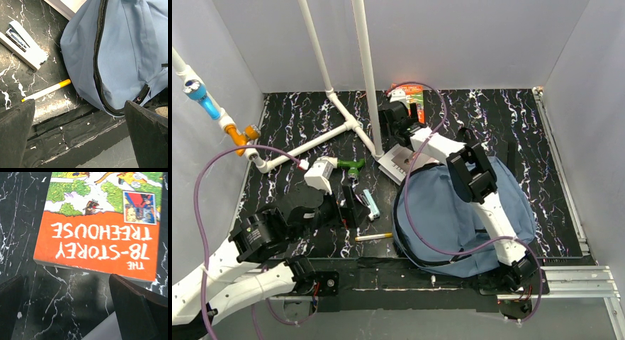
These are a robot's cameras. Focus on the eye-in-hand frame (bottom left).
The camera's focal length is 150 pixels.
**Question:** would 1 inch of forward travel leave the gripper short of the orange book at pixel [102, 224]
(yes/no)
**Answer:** Yes

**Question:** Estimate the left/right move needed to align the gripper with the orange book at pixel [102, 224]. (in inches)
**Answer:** right: 1.7

